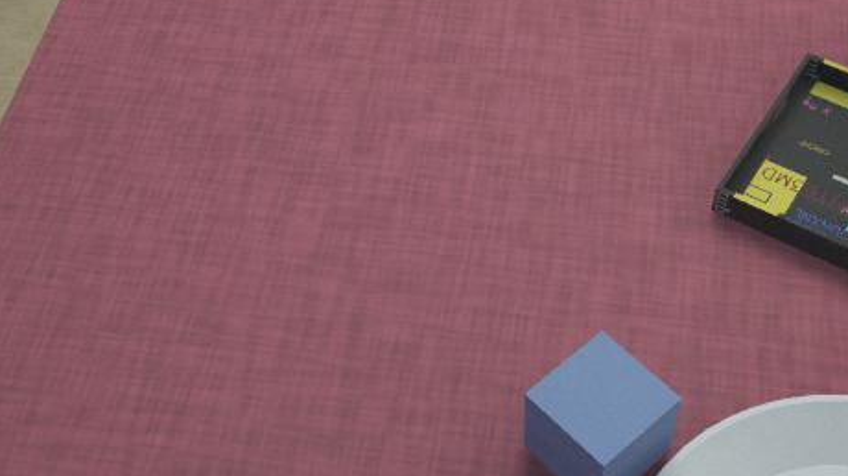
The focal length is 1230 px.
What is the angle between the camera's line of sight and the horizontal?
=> around 52°
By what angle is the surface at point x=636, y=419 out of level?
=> around 1°
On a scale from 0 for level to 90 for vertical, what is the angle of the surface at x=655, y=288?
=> around 0°
